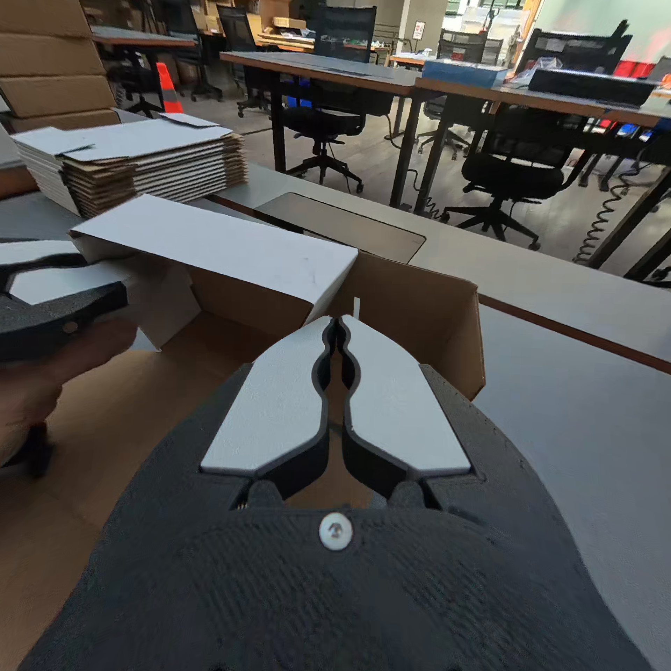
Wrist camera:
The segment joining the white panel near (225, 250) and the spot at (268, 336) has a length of 13.1 centimeters.
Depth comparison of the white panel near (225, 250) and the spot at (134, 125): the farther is the spot at (134, 125).
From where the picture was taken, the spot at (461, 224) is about 182.0 centimeters away.
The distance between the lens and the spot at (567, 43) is 144.2 centimeters.
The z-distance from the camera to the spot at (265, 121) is 376.4 centimeters.
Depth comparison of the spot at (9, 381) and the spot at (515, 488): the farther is the spot at (9, 381).
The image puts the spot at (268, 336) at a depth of 26.2 centimeters.
